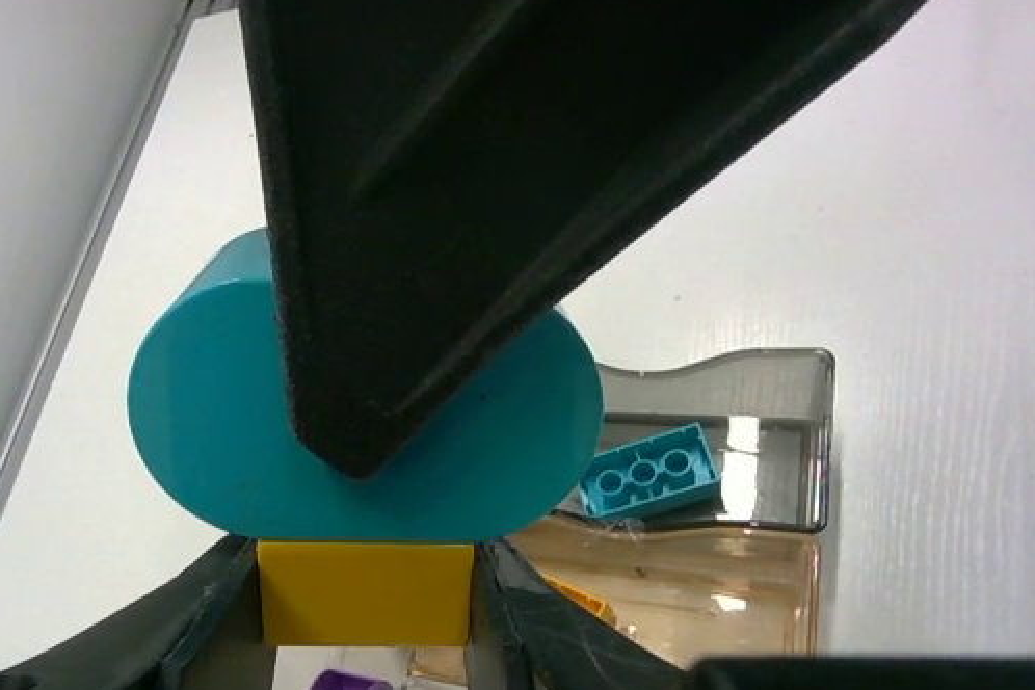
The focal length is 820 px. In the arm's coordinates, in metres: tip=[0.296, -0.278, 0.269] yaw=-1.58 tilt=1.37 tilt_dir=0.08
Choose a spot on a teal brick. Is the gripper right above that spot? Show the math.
Teal brick: pixel (208, 429)
Going straight down, the gripper lands at: (368, 536)
Offset right in the image ~ 0.002 m
Offset up in the image ~ -0.003 m
Image right, in the arm's axes = (cos(yaw), sin(yaw)) = (cos(-1.58), sin(-1.58)) = (-0.009, -1.000)
Image up, in the arm's axes = (-sin(yaw), cos(yaw)) = (1.000, -0.009)
Move = offset right * image right + offset up * image up = 0.002 * (-0.009, -1.000) + (-0.003) * (1.000, -0.009) = (-0.003, -0.002) m
Goal = tip + move = (0.296, -0.278) + (-0.003, -0.002) = (0.293, -0.280) m
Length of the move = sqrt((-0.003)**2 + (-0.002)**2) = 0.004 m
Lined up (within 0.02 m)? 0.004 < 0.02, so yes
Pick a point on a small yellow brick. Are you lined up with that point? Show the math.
Small yellow brick: pixel (366, 589)
Going straight down, the gripper lands at: (368, 536)
Offset right in the image ~ 0.009 m
Offset up in the image ~ -0.017 m
Image right, in the arm's axes = (cos(yaw), sin(yaw)) = (cos(-1.58), sin(-1.58)) = (-0.009, -1.000)
Image up, in the arm's axes = (-sin(yaw), cos(yaw)) = (1.000, -0.009)
Move = offset right * image right + offset up * image up = 0.009 * (-0.009, -1.000) + (-0.017) * (1.000, -0.009) = (-0.017, -0.009) m
Goal = tip + move = (0.296, -0.278) + (-0.017, -0.009) = (0.279, -0.287) m
Length of the move = sqrt((-0.017)**2 + (-0.009)**2) = 0.019 m
Lined up (within 0.02 m)? 0.019 < 0.02, so yes
